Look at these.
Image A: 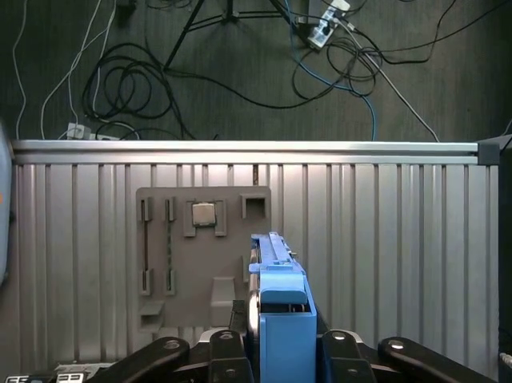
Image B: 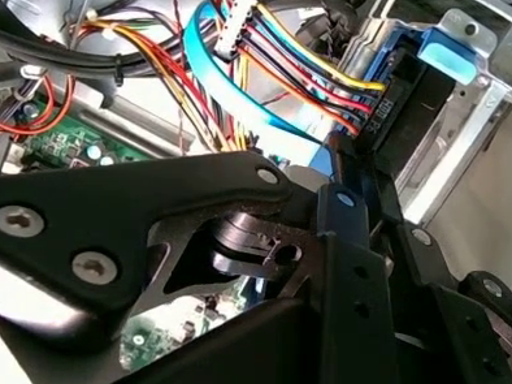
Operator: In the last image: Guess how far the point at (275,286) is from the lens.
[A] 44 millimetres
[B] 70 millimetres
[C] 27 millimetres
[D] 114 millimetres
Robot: [D]
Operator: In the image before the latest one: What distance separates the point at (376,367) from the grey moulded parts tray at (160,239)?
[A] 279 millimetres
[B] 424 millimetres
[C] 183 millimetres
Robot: [B]
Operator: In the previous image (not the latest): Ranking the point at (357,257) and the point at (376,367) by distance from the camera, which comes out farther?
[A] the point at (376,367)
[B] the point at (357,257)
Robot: [B]
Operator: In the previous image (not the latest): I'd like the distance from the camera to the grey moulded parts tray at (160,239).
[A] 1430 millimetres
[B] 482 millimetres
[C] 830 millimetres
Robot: [B]
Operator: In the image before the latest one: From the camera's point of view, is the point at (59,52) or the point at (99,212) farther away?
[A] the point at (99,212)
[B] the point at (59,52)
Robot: [B]
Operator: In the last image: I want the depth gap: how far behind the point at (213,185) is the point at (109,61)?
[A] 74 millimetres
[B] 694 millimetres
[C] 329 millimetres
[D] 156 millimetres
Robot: [D]
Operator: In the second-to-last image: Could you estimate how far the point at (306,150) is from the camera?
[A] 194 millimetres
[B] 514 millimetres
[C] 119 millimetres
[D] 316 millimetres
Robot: [B]
